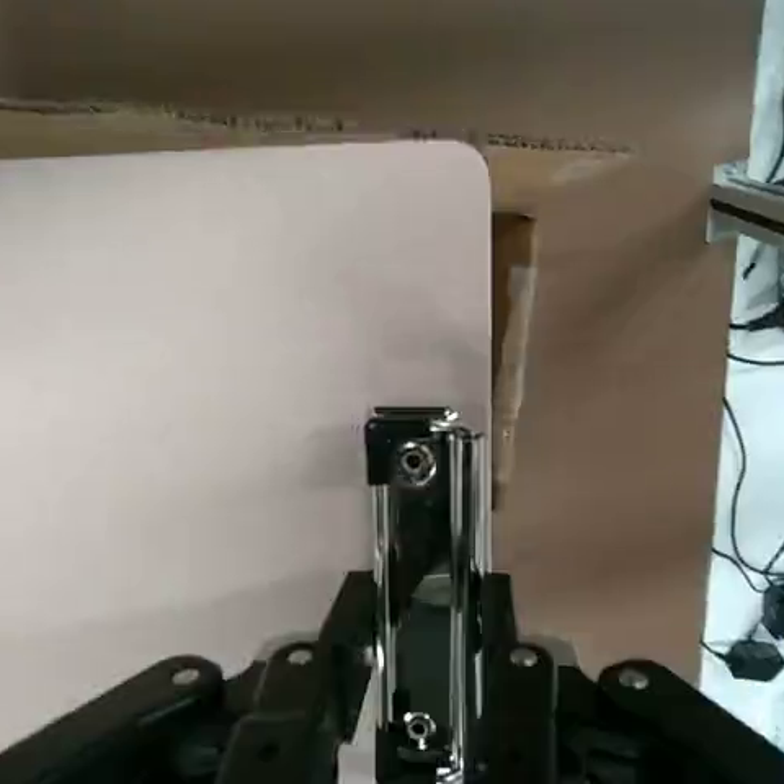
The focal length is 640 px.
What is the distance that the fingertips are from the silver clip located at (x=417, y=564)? Around 1.8 cm
